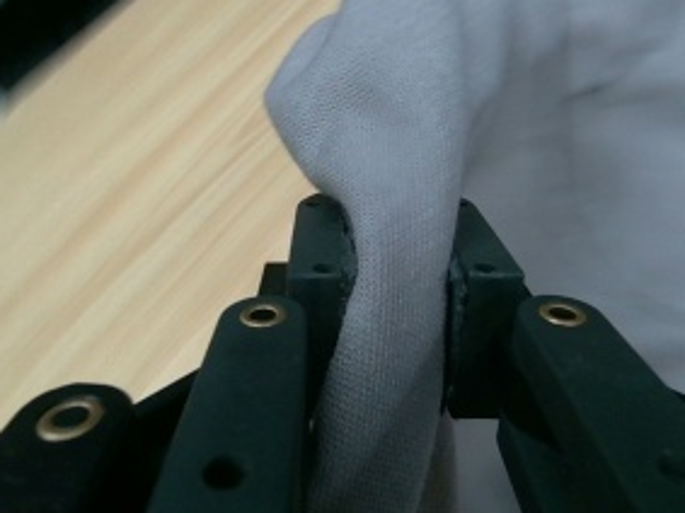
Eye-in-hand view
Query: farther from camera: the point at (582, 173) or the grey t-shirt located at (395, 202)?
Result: point at (582, 173)
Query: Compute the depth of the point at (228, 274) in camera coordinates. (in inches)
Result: 8.5
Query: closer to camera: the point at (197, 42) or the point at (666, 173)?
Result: point at (666, 173)
